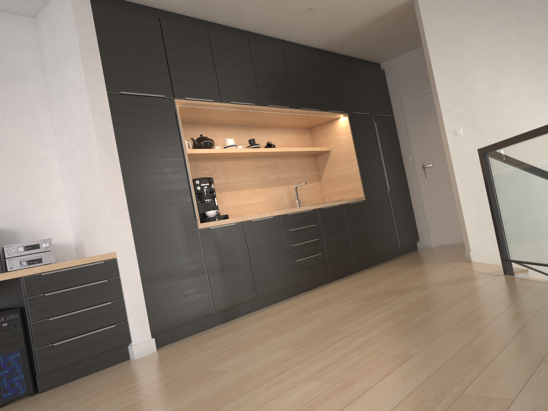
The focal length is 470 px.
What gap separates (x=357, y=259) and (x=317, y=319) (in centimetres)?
216

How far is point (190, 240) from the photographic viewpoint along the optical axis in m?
3.78

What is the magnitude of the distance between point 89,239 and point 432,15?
12.6 feet

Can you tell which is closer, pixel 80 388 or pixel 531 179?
pixel 80 388

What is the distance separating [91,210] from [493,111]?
3.86 meters

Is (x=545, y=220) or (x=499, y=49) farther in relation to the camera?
(x=499, y=49)

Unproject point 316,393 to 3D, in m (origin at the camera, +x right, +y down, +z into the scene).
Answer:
(0.18, 0.78, 1.98)

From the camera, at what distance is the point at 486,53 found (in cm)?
475

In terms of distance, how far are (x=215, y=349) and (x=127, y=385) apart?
2.04 ft

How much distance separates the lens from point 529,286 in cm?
315

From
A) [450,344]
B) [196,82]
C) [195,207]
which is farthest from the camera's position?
[196,82]

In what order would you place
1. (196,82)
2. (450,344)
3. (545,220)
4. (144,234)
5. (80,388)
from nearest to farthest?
(450,344) → (80,388) → (545,220) → (144,234) → (196,82)

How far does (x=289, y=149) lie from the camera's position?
5.43 meters

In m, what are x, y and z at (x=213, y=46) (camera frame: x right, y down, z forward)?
(-0.56, -1.46, 4.34)

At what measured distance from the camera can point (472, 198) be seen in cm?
467

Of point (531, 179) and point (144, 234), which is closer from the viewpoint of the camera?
point (531, 179)

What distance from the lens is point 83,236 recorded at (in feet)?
11.8

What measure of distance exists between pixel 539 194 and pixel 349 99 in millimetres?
3189

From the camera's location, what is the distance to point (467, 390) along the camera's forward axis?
172cm

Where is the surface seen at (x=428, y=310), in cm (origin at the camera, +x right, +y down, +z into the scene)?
(98, 67, 302)

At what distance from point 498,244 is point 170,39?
3133 millimetres

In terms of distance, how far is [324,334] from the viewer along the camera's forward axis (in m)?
2.93

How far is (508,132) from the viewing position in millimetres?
4717
